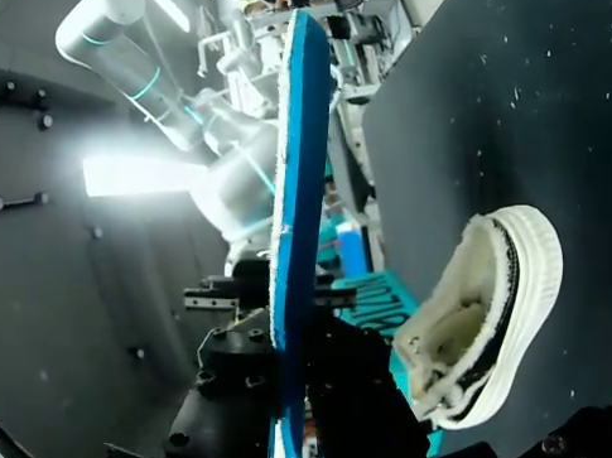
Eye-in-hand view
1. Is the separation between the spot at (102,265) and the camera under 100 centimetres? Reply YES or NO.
NO
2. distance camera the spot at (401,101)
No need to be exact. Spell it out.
Thirty centimetres
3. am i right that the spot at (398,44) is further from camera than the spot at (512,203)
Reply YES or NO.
YES
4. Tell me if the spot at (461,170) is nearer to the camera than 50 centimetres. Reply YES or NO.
YES
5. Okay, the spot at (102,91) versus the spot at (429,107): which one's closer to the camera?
The spot at (429,107)
